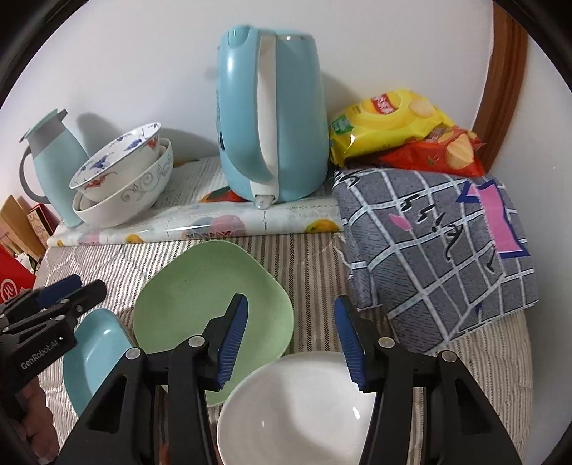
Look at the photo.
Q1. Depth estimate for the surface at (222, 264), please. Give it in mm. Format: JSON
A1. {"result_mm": 217}

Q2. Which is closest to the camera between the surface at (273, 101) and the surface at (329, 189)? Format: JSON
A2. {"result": "surface at (273, 101)"}

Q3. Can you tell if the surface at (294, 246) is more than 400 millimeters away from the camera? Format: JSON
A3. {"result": false}

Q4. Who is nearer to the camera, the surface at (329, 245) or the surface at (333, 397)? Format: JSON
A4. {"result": "surface at (333, 397)"}

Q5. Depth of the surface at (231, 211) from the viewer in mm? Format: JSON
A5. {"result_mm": 239}

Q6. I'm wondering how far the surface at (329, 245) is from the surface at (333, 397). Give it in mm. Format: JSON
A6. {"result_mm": 156}

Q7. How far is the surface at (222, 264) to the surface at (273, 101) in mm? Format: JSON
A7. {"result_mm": 167}

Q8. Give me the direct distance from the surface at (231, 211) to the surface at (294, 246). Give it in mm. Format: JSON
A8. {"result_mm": 80}

